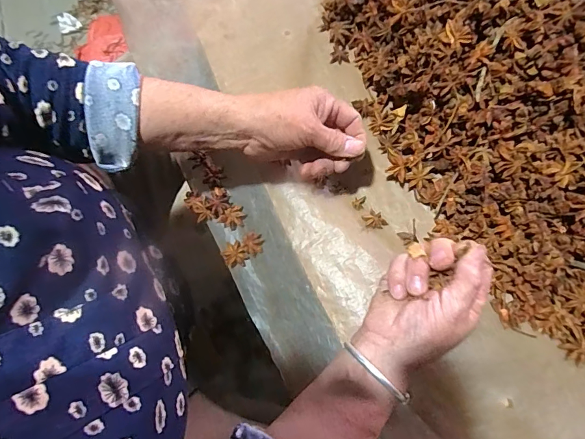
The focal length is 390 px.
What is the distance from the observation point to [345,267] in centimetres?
38.9

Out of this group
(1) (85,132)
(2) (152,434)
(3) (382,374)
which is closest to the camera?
(2) (152,434)

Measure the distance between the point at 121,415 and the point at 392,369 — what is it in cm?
18.7

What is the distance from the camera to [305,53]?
0.48m

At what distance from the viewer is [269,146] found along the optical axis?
344mm

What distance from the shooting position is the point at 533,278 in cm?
36.1

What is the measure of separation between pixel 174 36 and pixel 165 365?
0.40m

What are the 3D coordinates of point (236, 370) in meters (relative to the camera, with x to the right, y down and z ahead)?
(-0.110, 0.295, 0.760)

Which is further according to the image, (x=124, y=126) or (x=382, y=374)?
(x=124, y=126)

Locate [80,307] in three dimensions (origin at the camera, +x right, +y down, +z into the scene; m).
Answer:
(-0.129, 0.054, 0.238)

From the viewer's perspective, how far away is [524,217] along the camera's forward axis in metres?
0.38

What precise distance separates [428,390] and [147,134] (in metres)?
0.34

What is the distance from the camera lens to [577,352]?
347 millimetres

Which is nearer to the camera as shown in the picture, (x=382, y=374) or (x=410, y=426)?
(x=382, y=374)

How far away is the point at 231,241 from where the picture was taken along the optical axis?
440mm

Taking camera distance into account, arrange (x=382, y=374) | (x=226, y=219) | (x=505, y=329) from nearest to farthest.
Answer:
(x=382, y=374) < (x=505, y=329) < (x=226, y=219)

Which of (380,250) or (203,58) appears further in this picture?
(203,58)

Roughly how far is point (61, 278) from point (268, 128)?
0.623 feet

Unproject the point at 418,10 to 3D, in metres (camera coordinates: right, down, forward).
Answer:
(0.132, -0.220, 0.408)

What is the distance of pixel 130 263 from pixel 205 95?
15.2cm

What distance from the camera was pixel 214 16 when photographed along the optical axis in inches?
19.86

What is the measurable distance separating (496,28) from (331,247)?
27.3cm

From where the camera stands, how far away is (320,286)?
0.39 metres
